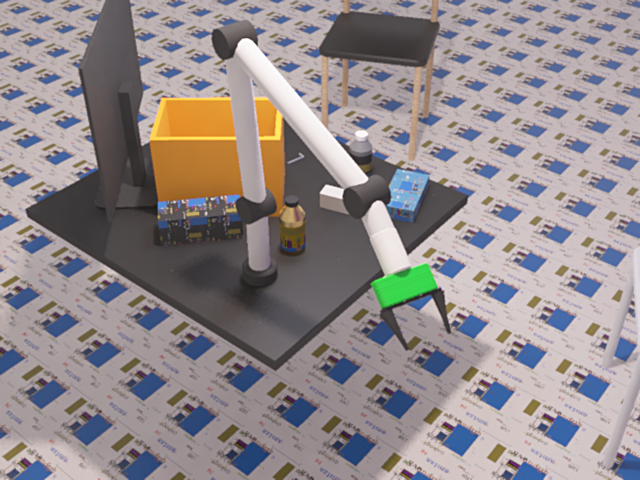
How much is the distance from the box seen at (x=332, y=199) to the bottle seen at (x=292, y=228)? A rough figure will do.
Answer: 0.2 m
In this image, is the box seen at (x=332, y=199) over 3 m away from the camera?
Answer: no
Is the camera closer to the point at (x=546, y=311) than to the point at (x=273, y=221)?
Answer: no
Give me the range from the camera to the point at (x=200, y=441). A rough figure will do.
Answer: 2.3 m
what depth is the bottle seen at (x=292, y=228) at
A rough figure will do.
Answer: 1.9 m
